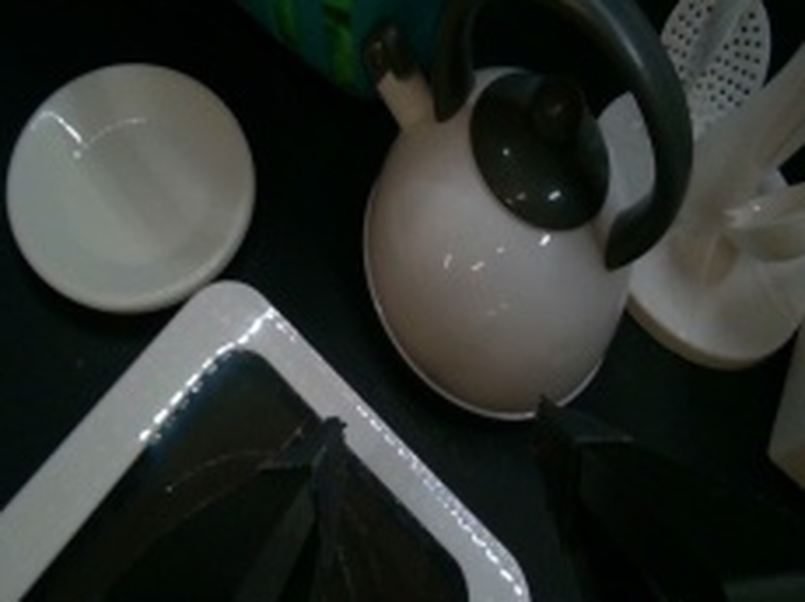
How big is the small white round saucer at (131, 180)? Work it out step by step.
Actual size ≈ 10.2 cm
Edges: (44, 102), (215, 273)
Size in pixels = sqrt((215 - 44)^2 + (273 - 102)^2) = 242 px
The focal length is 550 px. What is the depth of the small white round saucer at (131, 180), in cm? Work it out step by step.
Depth = focal length * actual size / size in pixels = 550 * 10.2 / 242 = 23.2 cm
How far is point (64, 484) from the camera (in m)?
0.18
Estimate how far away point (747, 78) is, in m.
0.28
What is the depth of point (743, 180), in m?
0.24
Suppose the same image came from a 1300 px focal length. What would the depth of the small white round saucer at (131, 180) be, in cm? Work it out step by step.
Depth = focal length * actual size / size in pixels = 1300 * 10.2 / 242 = 54.8 cm
